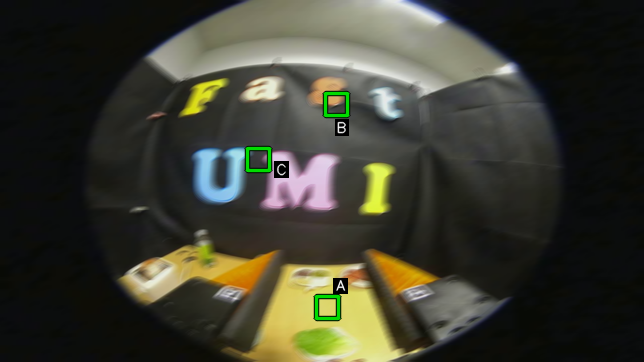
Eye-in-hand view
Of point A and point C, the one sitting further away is point C.
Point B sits 81.6 cm from the camera.
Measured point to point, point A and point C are 79.4 cm apart.
